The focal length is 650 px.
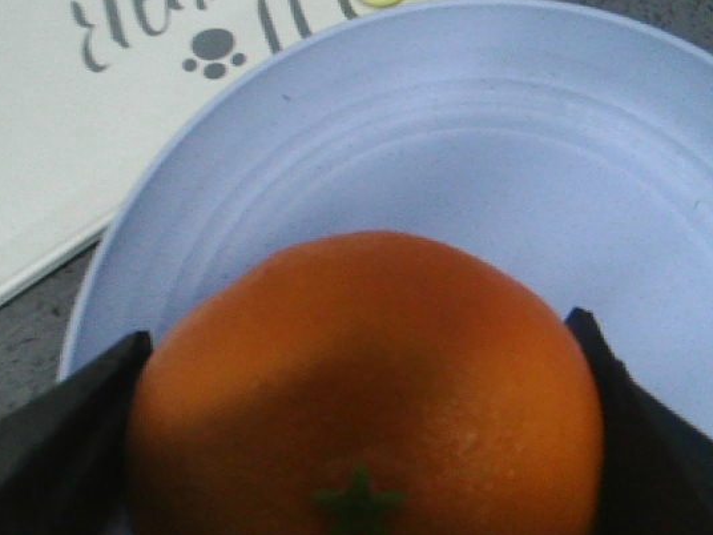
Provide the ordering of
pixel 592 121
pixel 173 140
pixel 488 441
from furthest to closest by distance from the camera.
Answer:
pixel 592 121, pixel 173 140, pixel 488 441

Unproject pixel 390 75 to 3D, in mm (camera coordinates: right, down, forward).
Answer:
(11, -60, 201)

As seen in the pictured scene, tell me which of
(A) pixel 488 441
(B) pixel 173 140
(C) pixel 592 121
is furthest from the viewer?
(C) pixel 592 121

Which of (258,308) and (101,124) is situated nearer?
(258,308)

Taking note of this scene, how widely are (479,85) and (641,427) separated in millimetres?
144

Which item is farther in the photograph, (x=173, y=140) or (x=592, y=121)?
(x=592, y=121)

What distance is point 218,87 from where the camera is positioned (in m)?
0.219

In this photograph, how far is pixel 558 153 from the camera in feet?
0.688

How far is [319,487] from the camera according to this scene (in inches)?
3.05

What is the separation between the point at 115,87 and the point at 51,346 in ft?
0.289

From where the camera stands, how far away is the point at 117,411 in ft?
0.303

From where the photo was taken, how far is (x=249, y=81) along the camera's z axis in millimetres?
188

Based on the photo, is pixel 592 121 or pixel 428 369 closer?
pixel 428 369

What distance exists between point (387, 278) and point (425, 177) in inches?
4.96

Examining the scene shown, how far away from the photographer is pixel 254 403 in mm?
81

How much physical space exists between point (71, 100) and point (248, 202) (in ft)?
0.251

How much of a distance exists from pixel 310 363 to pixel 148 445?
25 mm

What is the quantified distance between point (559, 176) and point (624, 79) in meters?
0.035

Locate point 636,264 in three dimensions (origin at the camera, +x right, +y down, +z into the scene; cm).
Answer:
(8.7, -0.1, 20.0)

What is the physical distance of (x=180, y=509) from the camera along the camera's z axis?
0.083 meters

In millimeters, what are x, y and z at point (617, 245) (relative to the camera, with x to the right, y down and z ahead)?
(82, -7, 202)

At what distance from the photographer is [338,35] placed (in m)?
0.190

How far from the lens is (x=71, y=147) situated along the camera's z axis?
0.717 feet
